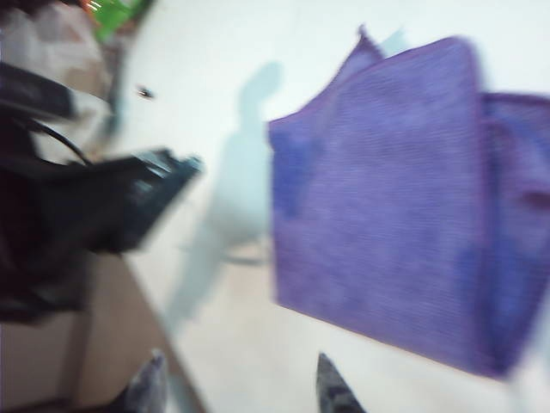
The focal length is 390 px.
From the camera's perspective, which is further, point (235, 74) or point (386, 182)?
point (235, 74)

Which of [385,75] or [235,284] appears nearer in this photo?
[385,75]

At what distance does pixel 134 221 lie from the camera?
226 millimetres

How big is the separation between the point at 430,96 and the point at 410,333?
12.2 cm

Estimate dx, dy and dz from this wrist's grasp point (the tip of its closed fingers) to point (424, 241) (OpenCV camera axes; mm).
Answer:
(84, -19, 107)

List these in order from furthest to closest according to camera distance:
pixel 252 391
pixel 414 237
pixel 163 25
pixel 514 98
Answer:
pixel 163 25
pixel 252 391
pixel 414 237
pixel 514 98

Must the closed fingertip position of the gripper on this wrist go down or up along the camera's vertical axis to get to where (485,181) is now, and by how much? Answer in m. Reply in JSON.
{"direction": "up", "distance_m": 0.048}

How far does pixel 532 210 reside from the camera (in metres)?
0.166

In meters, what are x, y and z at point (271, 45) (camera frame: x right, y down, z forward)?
(-0.007, -0.135, 0.331)

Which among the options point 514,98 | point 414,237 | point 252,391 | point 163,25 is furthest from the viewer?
point 163,25

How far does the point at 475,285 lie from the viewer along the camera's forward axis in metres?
0.186

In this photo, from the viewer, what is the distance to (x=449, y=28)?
0.207m

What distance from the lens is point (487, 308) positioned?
18.2cm

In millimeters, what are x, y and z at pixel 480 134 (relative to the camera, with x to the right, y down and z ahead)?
(92, -32, 180)

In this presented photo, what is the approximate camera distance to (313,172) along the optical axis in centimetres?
26.3

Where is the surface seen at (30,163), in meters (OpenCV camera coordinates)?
(-0.119, -0.020, 0.188)

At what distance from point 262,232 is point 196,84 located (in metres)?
0.206

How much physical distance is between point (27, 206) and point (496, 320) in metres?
0.223

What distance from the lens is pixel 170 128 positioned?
1.594ft

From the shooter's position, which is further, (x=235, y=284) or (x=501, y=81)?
(x=235, y=284)

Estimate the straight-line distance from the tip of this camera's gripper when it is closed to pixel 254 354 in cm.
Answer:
25.0

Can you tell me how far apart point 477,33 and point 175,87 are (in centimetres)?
36.8

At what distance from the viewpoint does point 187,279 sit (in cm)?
43.1

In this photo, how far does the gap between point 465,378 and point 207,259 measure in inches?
10.42

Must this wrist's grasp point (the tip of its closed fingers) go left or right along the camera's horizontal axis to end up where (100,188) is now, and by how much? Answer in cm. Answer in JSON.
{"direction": "left", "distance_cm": 8.0}

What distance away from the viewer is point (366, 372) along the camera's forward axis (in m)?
0.241

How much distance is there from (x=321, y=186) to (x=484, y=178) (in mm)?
101
